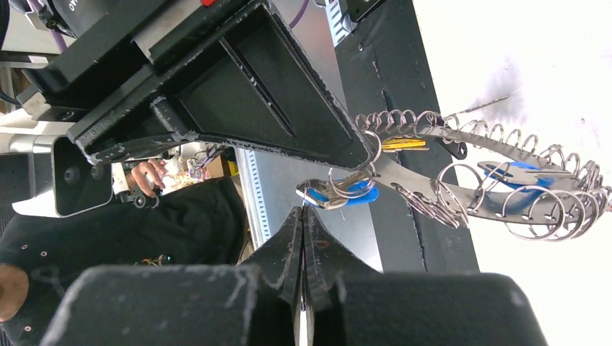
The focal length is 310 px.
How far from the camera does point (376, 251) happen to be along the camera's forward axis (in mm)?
401

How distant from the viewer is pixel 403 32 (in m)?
0.319

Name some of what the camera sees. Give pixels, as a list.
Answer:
- keyring (470,187)
- blue-headed key (367,195)

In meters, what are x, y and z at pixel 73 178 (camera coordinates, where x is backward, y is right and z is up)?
(-0.161, -0.122, -0.001)

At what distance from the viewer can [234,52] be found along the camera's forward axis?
0.412ft

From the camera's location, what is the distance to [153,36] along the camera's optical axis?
0.117 metres

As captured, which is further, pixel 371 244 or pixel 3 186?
pixel 371 244

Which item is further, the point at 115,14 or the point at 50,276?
the point at 50,276

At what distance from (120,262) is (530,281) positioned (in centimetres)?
98.8

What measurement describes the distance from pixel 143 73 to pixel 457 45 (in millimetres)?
259

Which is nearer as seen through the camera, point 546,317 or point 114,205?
point 546,317

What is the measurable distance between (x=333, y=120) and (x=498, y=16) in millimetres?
201

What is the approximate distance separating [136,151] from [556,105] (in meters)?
0.270

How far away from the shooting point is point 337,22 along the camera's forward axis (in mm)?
403

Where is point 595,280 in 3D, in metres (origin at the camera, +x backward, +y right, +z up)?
(-0.216, 0.201, -0.073)

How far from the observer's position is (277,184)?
0.617m

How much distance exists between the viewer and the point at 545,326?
0.245 m

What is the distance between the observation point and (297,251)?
8.8cm
